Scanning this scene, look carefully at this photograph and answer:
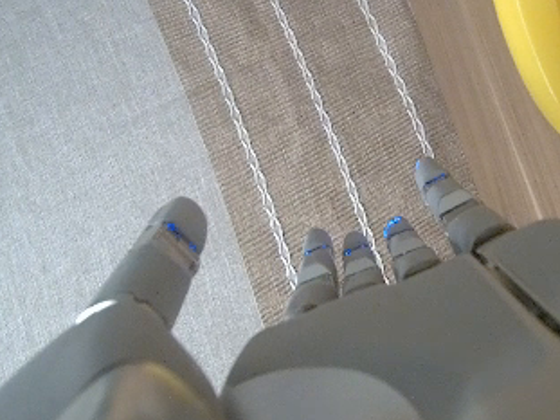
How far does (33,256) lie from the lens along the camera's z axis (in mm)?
606

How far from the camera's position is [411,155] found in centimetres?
49.0

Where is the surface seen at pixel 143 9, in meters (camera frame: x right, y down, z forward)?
(-0.186, -0.261, 0.597)

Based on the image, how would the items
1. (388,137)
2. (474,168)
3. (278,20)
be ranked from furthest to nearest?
(278,20) → (388,137) → (474,168)

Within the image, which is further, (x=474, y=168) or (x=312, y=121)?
(x=312, y=121)

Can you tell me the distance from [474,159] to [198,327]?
0.389 m

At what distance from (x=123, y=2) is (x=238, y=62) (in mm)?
193

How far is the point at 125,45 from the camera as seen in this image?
0.600 m

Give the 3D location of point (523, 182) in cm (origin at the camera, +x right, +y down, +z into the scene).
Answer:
(21.7, -2.2, 32.6)

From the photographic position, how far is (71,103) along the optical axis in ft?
2.011

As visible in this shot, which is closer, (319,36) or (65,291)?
(319,36)

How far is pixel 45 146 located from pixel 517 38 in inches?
24.06

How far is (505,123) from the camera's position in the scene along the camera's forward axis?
1.067ft

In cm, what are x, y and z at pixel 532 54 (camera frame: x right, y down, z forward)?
(13.0, -7.3, 18.4)

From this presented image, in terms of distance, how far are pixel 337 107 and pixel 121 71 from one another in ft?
1.005

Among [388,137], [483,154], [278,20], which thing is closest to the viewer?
[483,154]

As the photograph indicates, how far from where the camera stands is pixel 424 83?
493mm

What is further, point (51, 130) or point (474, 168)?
point (51, 130)

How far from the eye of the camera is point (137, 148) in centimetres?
58.2

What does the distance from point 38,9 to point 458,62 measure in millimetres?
597

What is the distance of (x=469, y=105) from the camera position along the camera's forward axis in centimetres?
40.1

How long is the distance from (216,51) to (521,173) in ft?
1.368

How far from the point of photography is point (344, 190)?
0.506 metres
